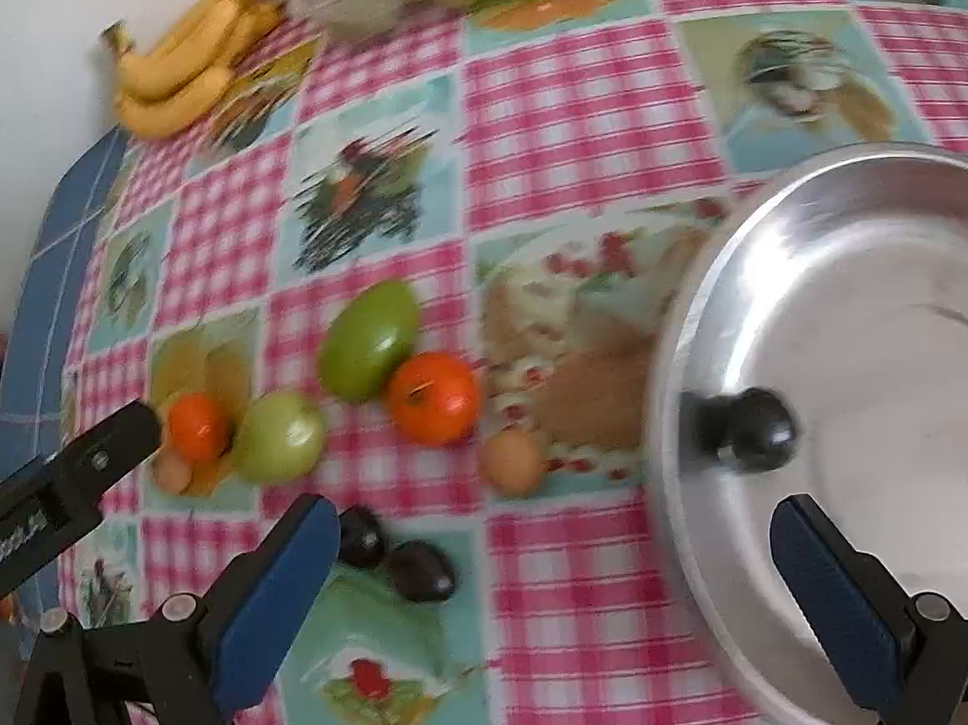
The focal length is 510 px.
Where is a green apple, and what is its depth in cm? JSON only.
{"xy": [279, 436], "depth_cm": 19.1}
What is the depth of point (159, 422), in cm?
13.9
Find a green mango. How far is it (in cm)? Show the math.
Location: (368, 340)
Endpoints: (328, 393), (411, 287)
Size in the image = √((411 - 328)² + (393 - 287)²) = 135 px
Real size ≈ 5.6 cm
Distance from the camera = focal length · real size / size in the image = 510 · 5.6 / 135 = 21.2 cm
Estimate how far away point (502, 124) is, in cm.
24.7
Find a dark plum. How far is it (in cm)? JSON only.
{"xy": [754, 432], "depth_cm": 15.9}
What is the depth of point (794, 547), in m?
0.093
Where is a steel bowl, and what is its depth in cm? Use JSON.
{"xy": [915, 474], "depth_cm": 15.7}
